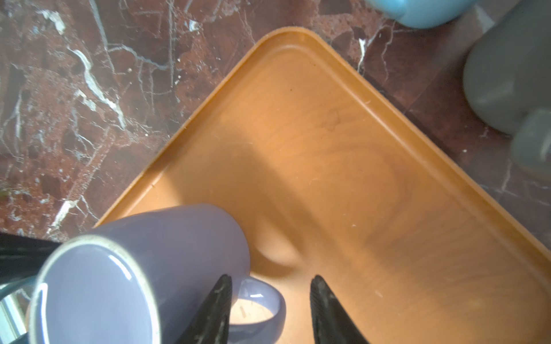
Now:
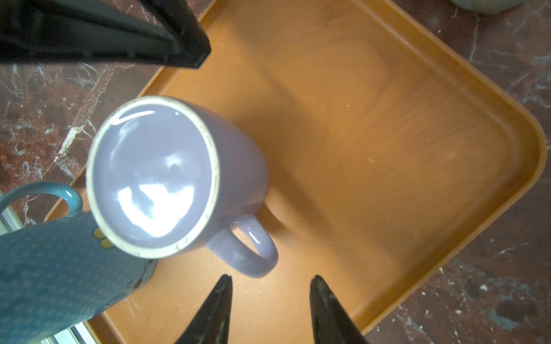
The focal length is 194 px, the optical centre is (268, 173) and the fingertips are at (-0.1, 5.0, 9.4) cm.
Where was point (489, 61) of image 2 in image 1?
[527, 195]
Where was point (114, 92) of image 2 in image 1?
[109, 170]
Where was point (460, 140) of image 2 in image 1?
[488, 288]
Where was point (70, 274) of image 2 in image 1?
out of view
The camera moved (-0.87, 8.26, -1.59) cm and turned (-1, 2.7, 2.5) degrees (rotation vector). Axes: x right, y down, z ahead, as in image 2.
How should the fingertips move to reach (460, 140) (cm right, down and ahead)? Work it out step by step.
In image 1: (488, 288)
Lens distortion: small
With the camera's turn undone = (488, 288) rotated by (1, -2.7, -2.5) degrees = (471, 269)
Disparity in y = 269 − 140 = 129 px
Pixels from centre = 269 − 173 = 96 px
Depth = (focal length × move down − pixels from centre × move ahead) / disparity = (194 × 8.26 − 96 × (-1.59)) / 129 = (1602.44 − (-152.64)) / 129 = 1755.08 / 129 = 13.6 cm
Right of the camera ≈ 13.5 cm
Down from the camera ≈ -2.1 cm
Offset = (right, down, depth) − fingertips = (13.5, -2.1, 13.6) − (-0.1, 5.0, 9.4) = (13.6, -7.1, 4.2) cm
Between the fingers? no
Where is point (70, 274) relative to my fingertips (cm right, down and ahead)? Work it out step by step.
In image 1: out of view, so can't triangulate
Estimated depth ≈ 12.6 cm
Right of the camera ≈ -12.9 cm
Down from the camera ≈ 6.2 cm
Offset = (right, down, depth) − fingertips = (-12.9, 6.2, 12.6) − (-0.1, 5.0, 9.4) = (-12.8, 1.2, 3.2) cm
Between the fingers? no
